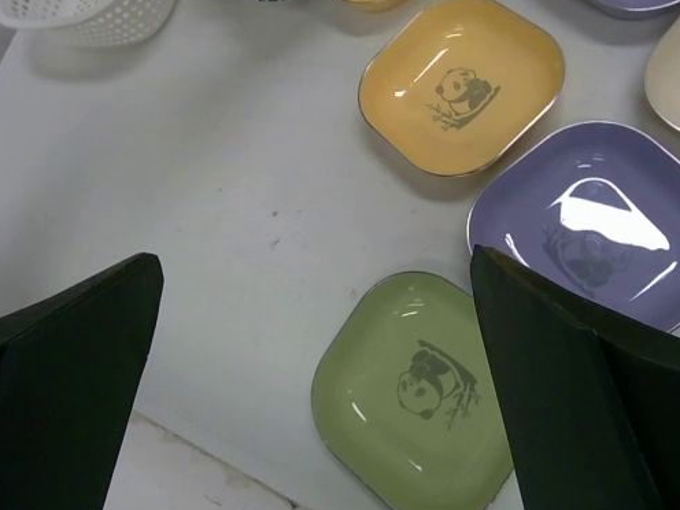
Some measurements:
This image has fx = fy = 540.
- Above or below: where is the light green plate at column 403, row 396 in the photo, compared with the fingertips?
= below
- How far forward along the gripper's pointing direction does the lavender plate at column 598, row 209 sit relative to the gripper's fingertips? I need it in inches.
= 6.0
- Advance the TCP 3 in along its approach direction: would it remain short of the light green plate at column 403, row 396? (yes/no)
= no
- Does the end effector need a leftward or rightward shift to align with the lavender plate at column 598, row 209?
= right
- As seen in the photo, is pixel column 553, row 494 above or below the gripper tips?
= below
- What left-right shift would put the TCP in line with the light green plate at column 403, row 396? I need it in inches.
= right 2.2
